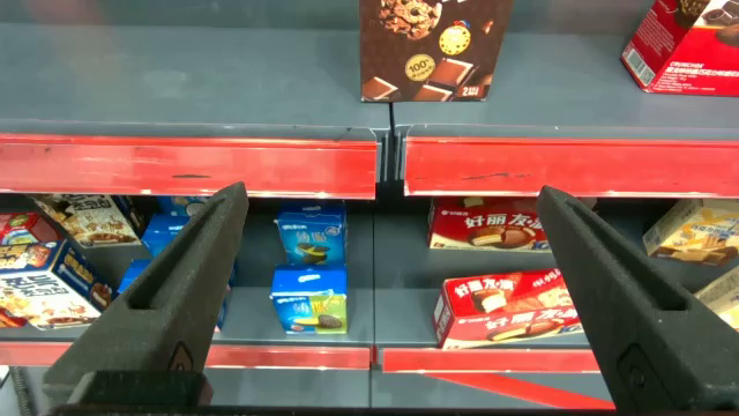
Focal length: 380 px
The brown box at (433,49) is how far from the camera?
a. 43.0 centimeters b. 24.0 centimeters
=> b.
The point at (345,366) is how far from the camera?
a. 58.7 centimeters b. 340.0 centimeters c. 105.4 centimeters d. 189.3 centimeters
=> a.
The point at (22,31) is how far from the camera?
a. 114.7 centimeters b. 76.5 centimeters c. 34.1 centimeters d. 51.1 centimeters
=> c.
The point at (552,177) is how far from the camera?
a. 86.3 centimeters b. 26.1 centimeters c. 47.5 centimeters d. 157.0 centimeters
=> b.
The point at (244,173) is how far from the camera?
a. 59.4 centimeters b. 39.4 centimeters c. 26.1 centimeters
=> c.
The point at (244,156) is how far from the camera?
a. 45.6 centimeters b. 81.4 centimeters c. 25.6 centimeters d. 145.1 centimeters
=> c.
